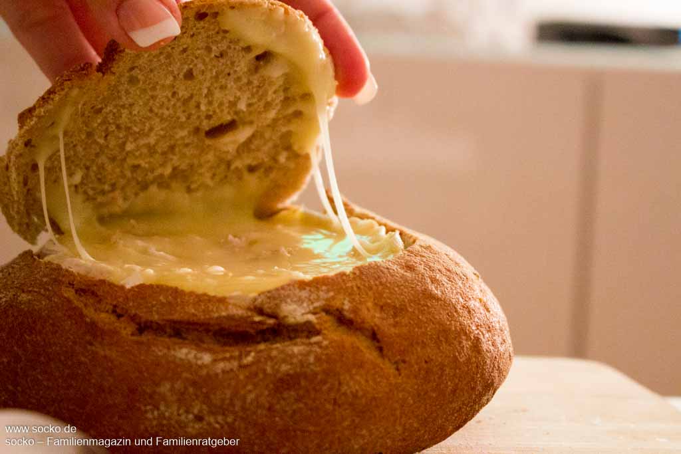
(1) Depth to the cheese strand at pixel (336, 185), please. [cm] Number only.
Solution: 32.0
(2) Estimate the actual length of the cheese strand at pixel (336, 185). [cm] Number only.
Solution: 4.2
